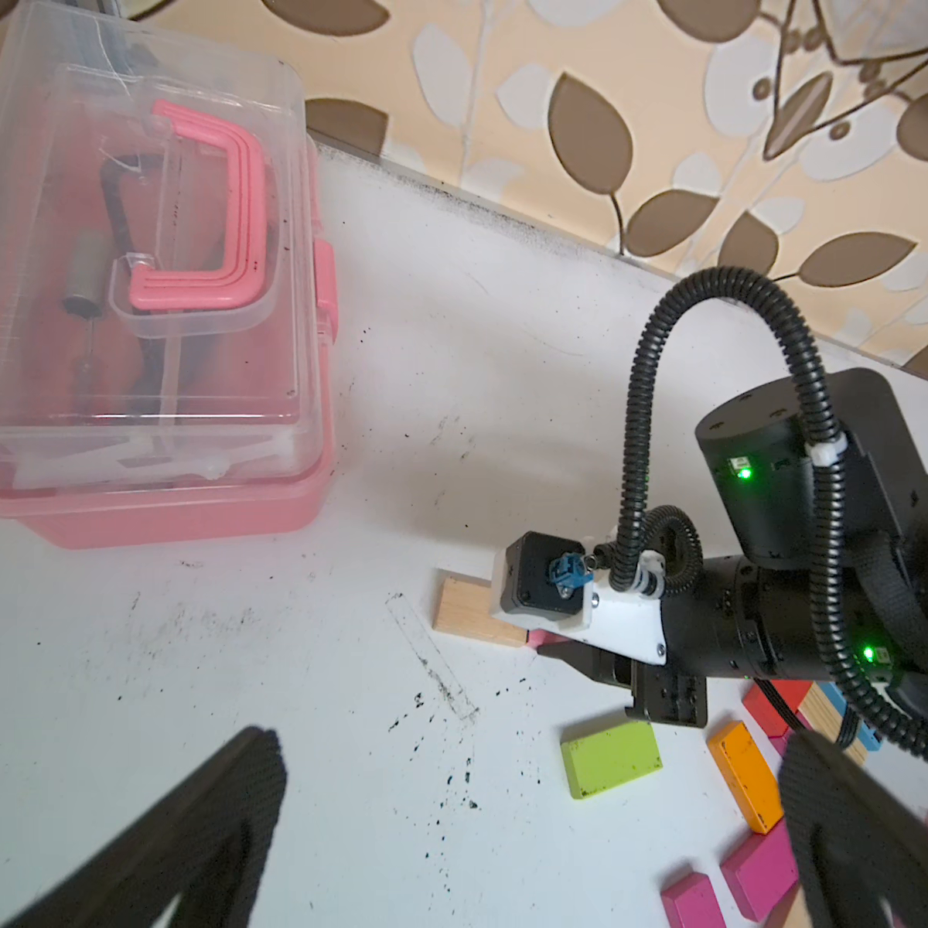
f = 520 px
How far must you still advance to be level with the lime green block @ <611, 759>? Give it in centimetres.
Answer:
14.6
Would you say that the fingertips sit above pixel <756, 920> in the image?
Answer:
yes
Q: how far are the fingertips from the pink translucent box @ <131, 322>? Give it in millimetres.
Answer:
246
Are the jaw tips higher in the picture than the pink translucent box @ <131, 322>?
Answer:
no
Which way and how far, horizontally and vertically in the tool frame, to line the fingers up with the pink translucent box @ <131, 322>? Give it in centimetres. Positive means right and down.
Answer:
-17.7, -3.7
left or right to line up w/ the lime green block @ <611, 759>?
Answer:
right
